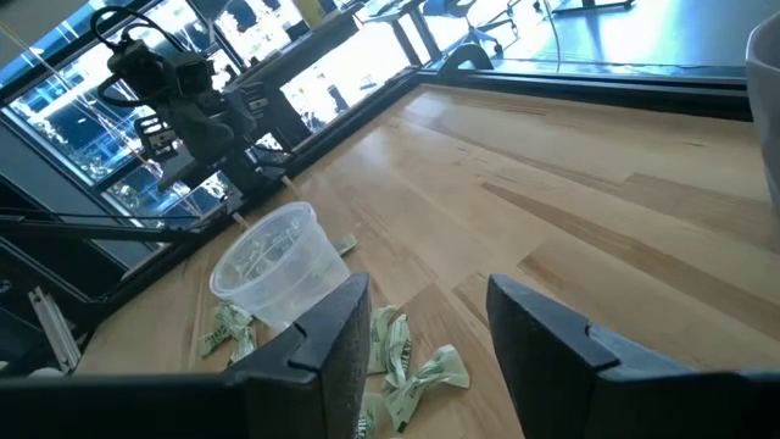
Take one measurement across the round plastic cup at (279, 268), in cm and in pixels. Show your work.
Actual size ≈ 8.2 cm
Edge pixels: (237, 303), (323, 233)
Size in pixels = sqrt((323 - 237)^2 + (303 - 233)^2) = 111 px
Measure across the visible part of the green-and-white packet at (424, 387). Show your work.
Actual size ≈ 5.5 cm
Edge pixels: (389, 411), (461, 362)
Size in pixels = sqrt((461 - 389)^2 + (411 - 362)^2) = 87 px
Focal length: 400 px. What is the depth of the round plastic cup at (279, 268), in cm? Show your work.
Depth = focal length * actual size / size in pixels = 400 * 8.2 / 111 = 29.5 cm
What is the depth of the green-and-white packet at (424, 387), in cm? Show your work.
Depth = focal length * actual size / size in pixels = 400 * 5.5 / 87 = 25.3 cm
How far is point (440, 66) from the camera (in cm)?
67.2
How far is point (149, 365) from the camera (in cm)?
47.2
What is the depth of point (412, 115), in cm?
63.5
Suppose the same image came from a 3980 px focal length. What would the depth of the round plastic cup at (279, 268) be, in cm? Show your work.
Depth = focal length * actual size / size in pixels = 3980 * 8.2 / 111 = 294.0 cm
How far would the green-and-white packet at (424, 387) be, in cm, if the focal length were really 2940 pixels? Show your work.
Depth = focal length * actual size / size in pixels = 2940 * 5.5 / 87 = 185.9 cm
